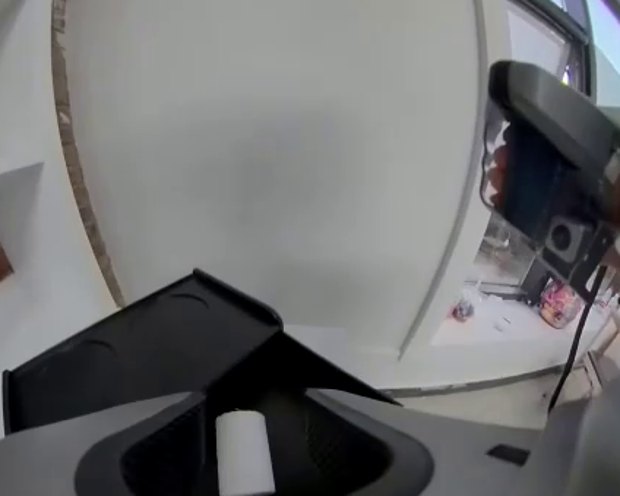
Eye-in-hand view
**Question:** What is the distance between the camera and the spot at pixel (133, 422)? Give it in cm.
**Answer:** Maybe 4.6cm.

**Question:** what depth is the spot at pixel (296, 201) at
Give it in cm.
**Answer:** Around 53.1cm.

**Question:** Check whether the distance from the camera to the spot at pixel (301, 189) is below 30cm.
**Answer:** No.

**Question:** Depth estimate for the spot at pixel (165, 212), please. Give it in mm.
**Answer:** About 507mm.

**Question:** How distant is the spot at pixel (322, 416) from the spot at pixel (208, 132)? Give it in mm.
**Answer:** Around 557mm, point to point.

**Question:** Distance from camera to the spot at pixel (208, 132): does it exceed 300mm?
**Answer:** Yes.

